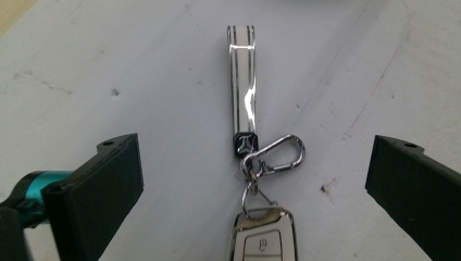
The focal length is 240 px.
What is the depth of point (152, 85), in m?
0.164
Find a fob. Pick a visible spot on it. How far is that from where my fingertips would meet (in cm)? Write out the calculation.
Where the fingertips would meet: pixel (250, 146), depth ~ 11.4 cm
Fob: pixel (263, 239), depth ~ 13.3 cm
Forward = object depth - fingertip depth = 13.3 - 11.4 = 1.9 cm
Right of the fingertips ~ 0.9 cm
Down from the fingertips ~ 5.4 cm
Distance = sqrt(forward**2 + right**2 + down**2) = sqrt(1.9**2 + 0.9**2 + 5.4**2) = 5.8 cm
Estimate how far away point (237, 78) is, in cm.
16.2
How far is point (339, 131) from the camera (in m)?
0.163
